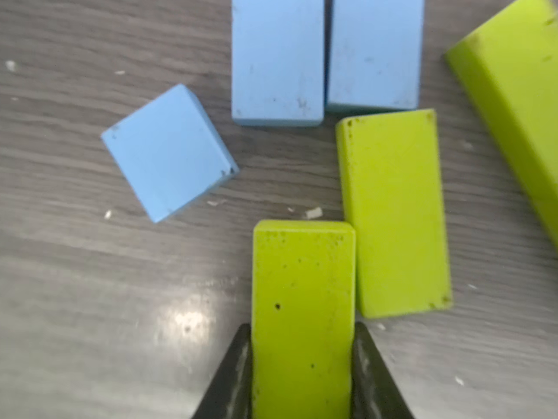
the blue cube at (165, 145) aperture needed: 0.029 m
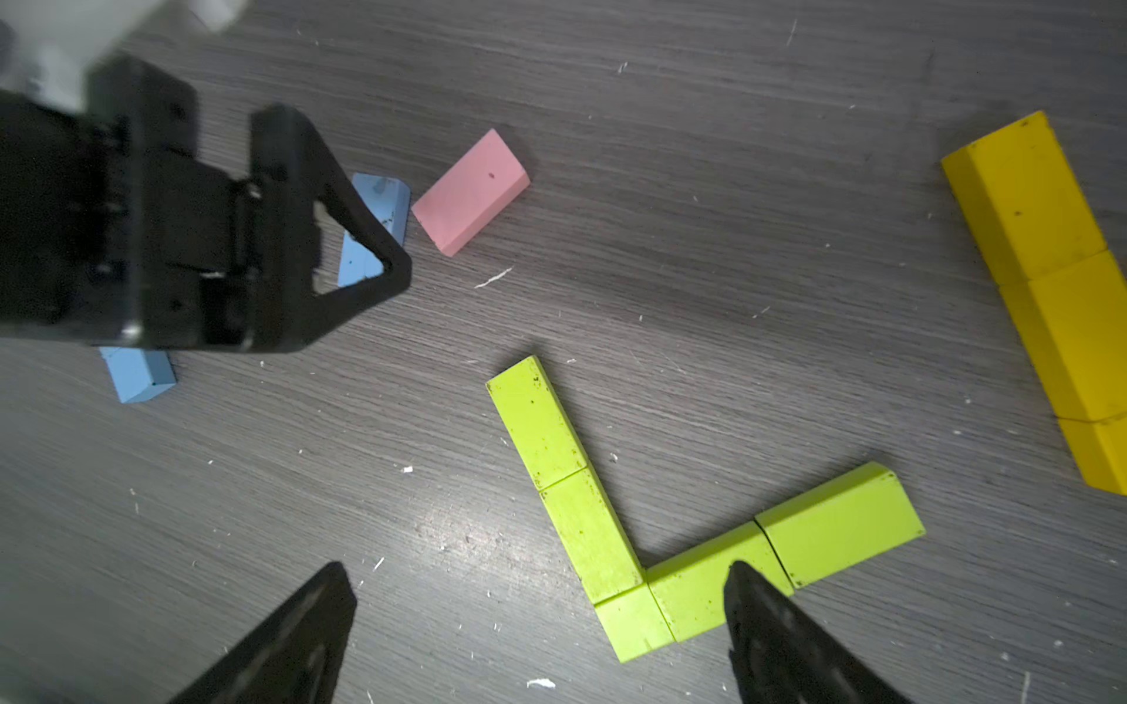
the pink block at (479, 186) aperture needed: 0.033 m
